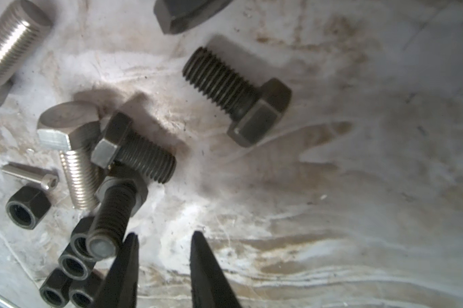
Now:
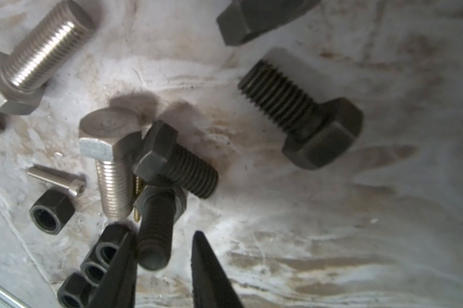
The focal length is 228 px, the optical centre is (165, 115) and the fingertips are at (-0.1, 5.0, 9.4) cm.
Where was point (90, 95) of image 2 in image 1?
[54, 91]
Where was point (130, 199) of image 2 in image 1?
[96, 189]
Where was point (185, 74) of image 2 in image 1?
[138, 65]
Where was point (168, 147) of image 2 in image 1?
[121, 134]
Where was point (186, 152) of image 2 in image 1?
[143, 140]
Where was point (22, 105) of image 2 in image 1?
out of view
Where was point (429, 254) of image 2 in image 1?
[376, 226]
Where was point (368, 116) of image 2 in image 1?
[305, 96]
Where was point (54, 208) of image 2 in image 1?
[28, 203]
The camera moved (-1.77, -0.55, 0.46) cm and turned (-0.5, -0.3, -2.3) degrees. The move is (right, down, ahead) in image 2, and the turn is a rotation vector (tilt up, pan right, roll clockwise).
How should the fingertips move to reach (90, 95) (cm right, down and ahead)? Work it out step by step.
In image 1: (54, 91)
Lens distortion: small
Without the rotation = (54, 91) rotated by (0.5, 0.3, 2.3) degrees = (56, 85)
Parallax in x = 56 − 90 = -34 px
Pixels from centre = 56 − 165 = -109 px
Depth = (focal length × move right − pixels from centre × move ahead) ÷ parallax = (228 × (-1.77) − (-109) × 0.46) ÷ (-34) = (-403.56 − (-50.14)) ÷ (-34) = -353.42 ÷ (-34) = 10.4 cm
Right of the camera = (x − centre x) × depth ÷ focal length = (90 − 165) × 10.4 ÷ 228 = -3.4 cm
Down from the camera = (y − centre y) × depth ÷ focal length = (95 − 115) × 10.4 ÷ 228 = -0.9 cm
From the fingertips = (right, down, depth) − fingertips = (-3.4, -0.9, 10.4) − (-0.1, 5.0, 9.4) = (-3.3, -5.9, 1.0) cm
Is that point where the fingertips would close? no
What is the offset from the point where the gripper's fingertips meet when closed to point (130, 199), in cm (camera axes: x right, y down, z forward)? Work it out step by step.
In image 1: (96, 189)
Lens distortion: small
Without the rotation = (96, 189) rotated by (0.5, 0.3, 2.3) degrees = (95, 184)
Parallax in x = 95 − 130 = -35 px
Pixels from centre = 95 − 165 = -70 px
Depth = (focal length × move right − pixels from centre × move ahead) ÷ parallax = (228 × (-1.77) − (-70) × 0.46) ÷ (-35) = (-403.56 − (-32.2)) ÷ (-35) = -371.36 ÷ (-35) = 10.6 cm
Right of the camera ≈ -1.6 cm
Down from the camera ≈ 3.7 cm
From the fingertips = (right, down, depth) − fingertips = (-1.6, 3.7, 10.6) − (-0.1, 5.0, 9.4) = (-1.5, -1.3, 1.2) cm
Is that point where the fingertips would close? no
